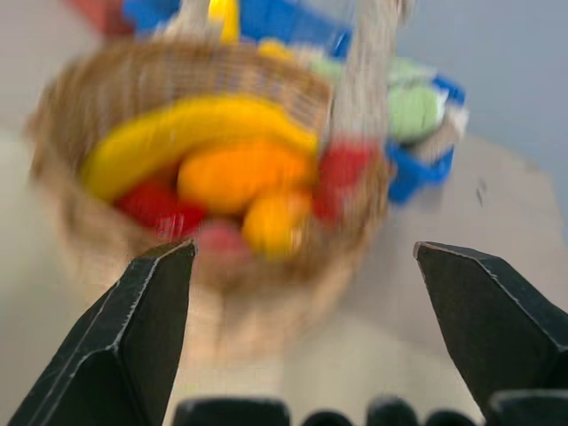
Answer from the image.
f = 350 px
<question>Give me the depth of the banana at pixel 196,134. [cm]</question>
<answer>Roughly 24.5 centimeters.</answer>
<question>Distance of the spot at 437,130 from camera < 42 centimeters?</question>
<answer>Yes.</answer>
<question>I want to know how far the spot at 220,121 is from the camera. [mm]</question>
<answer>Roughly 248 millimeters.</answer>
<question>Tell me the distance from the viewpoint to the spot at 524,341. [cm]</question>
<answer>Roughly 6.2 centimeters.</answer>
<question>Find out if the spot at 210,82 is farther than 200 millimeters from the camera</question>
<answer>Yes.</answer>
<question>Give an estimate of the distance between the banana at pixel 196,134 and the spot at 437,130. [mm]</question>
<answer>Roughly 225 millimeters.</answer>
